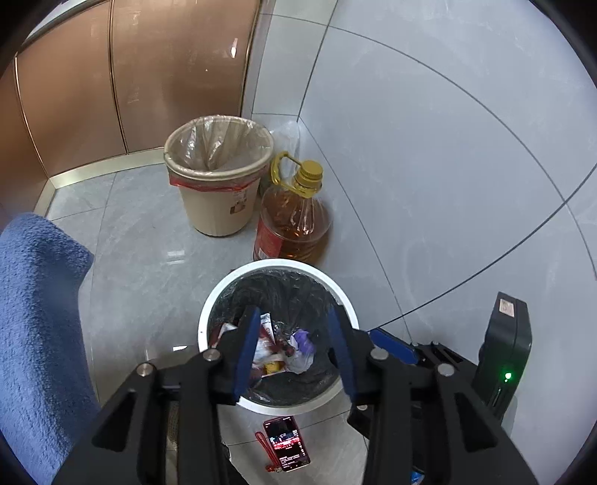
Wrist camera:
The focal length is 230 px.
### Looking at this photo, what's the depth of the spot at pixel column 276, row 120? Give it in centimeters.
58.9 cm.

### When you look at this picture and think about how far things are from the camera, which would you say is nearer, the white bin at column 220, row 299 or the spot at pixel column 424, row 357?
The spot at pixel column 424, row 357.

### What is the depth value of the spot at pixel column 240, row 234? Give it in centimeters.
69.3 cm.

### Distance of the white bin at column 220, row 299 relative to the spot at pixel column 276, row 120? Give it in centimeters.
52.5 cm.

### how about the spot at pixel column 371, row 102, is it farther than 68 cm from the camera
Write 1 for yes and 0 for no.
0

